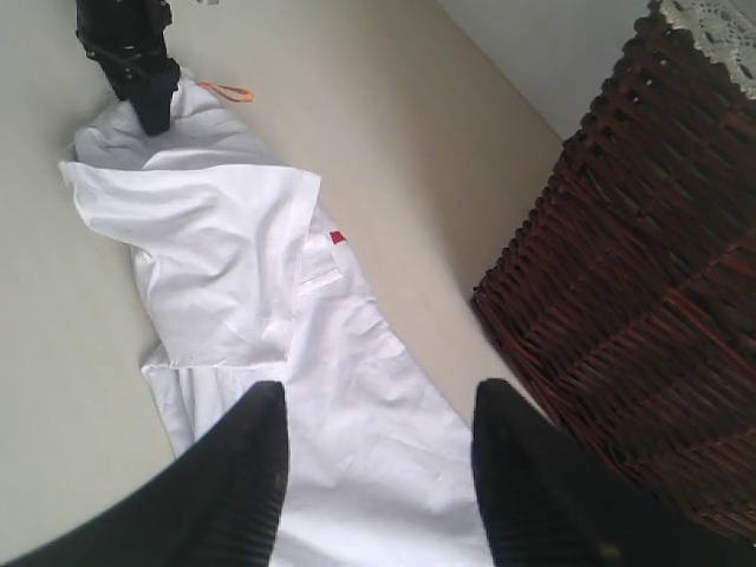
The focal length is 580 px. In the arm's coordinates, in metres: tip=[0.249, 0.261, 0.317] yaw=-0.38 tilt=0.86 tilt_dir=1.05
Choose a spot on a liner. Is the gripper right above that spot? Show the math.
Liner: at (708, 30)
Where the gripper would land: (289, 530)
Offset right in the image: about 0.164 m
Offset up in the image: about 0.200 m
Image right, in the arm's axes = (cos(yaw), sin(yaw)) = (cos(-0.38), sin(-0.38)) = (0.929, -0.371)
Image up, in the arm's axes = (-sin(yaw), cos(yaw)) = (0.371, 0.929)
Move = offset right * image right + offset up * image up = 0.164 * (0.929, -0.371) + 0.200 * (0.371, 0.929) = (0.227, 0.125) m
New position = tip + move = (0.249, 0.261) + (0.227, 0.125) = (0.476, 0.386) m
Length of the move = sqrt(0.227^2 + 0.125^2) = 0.259 m
Lined up (within 0.02 m)? 0.259 >= 0.02, so no
